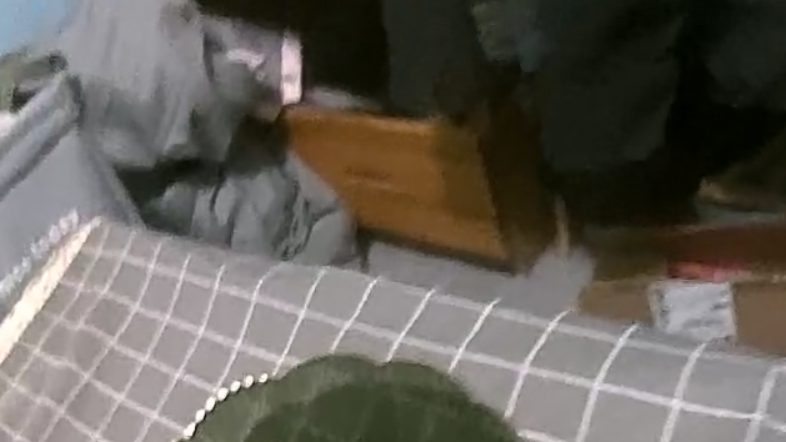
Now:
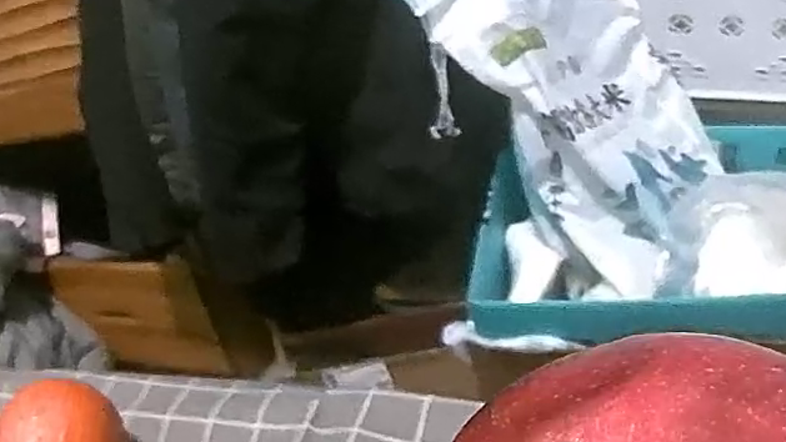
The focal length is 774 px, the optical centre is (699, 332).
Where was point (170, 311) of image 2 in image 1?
[438, 179]
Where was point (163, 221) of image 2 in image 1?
[471, 81]
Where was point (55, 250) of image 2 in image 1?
[295, 97]
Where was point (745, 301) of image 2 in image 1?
out of view
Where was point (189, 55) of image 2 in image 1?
out of view
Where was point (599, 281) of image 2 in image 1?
out of view
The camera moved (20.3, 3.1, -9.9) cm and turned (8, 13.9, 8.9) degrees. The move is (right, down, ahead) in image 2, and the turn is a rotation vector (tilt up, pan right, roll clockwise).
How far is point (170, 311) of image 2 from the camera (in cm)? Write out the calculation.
Match in image 1: (438, 179)
Lens distortion: too large to triangulate
Depth by eye ~ 87.8 cm
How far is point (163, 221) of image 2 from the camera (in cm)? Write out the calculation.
Match in image 1: (471, 81)
Lens distortion: too large to triangulate
Depth by eye ~ 67.9 cm
